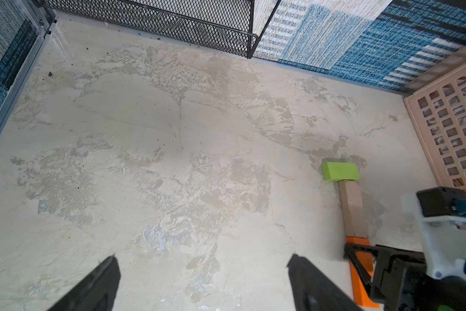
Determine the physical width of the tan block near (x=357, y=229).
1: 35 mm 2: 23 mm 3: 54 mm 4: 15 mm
1: 35 mm
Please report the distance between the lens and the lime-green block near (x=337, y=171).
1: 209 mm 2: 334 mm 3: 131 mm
2: 334 mm
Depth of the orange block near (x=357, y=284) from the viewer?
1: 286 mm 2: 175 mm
1: 286 mm
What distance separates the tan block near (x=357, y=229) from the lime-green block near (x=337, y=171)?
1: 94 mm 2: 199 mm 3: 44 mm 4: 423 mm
1: 94 mm
